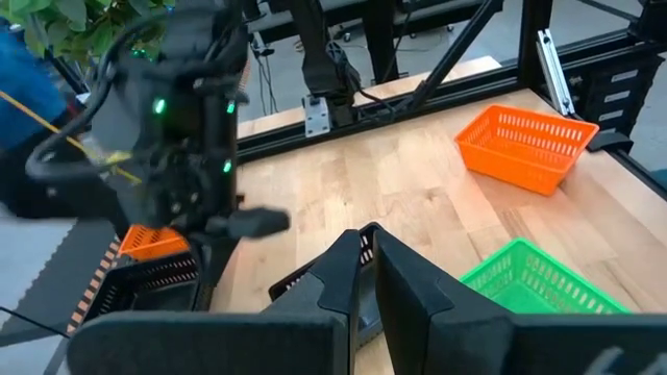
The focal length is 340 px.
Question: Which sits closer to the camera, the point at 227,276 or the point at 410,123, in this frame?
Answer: the point at 227,276

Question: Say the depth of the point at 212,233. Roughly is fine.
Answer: ~33 cm

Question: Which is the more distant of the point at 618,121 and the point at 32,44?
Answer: the point at 618,121

